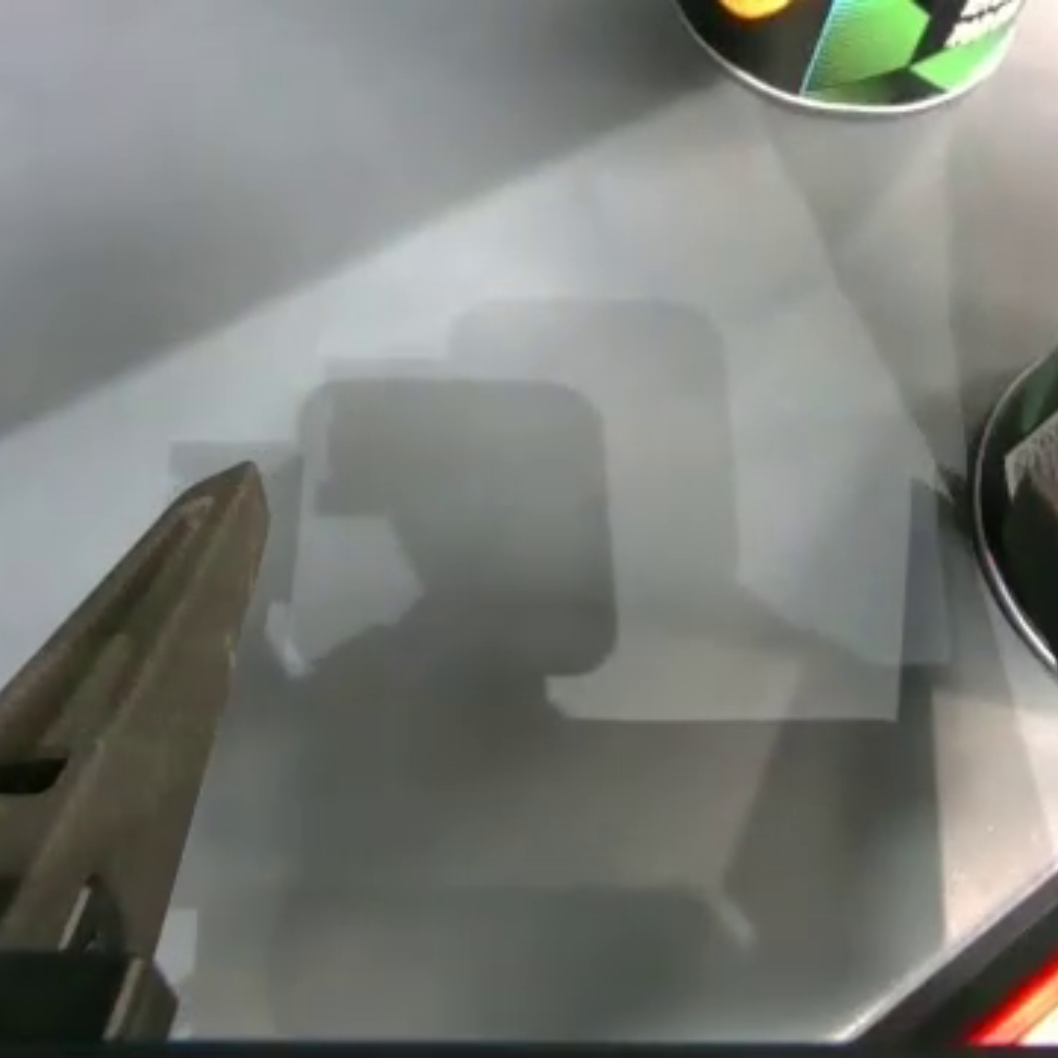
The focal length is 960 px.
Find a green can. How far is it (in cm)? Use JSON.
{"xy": [862, 57], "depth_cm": 16.6}
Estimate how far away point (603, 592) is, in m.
0.145
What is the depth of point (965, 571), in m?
0.148
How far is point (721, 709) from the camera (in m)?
0.138
